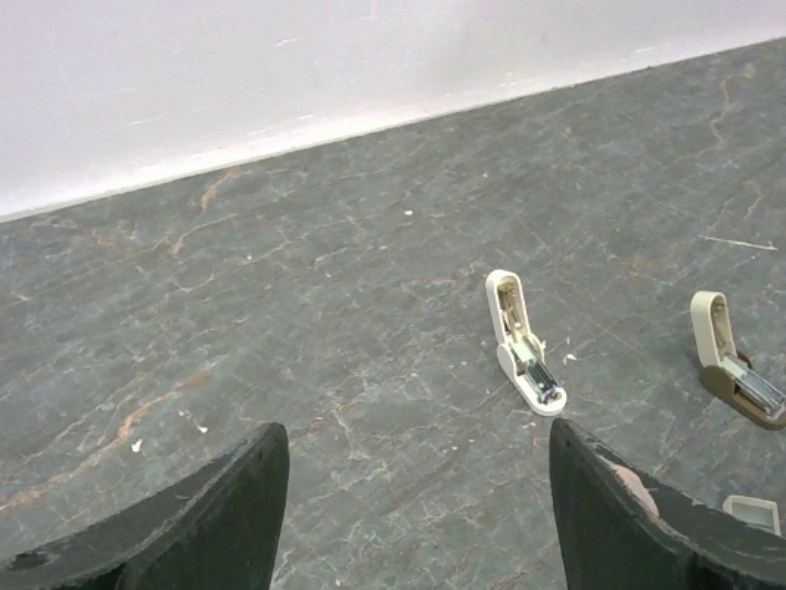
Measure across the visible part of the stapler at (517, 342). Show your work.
Actual span ≈ 11.1 cm
Edge pixels: (490, 274), (547, 414)
Span in pixels = √((547 - 490)² + (414 - 274)²) = 151 px
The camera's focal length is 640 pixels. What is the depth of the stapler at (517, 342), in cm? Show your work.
Depth = focal length · actual span / span in pixels = 640 · 11.1 / 151 = 47.0 cm
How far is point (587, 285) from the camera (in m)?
0.554
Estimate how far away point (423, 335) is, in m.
0.521
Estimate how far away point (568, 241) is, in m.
0.590
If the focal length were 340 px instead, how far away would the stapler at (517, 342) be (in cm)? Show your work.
Depth = focal length · actual span / span in pixels = 340 · 11.1 / 151 = 25.0 cm
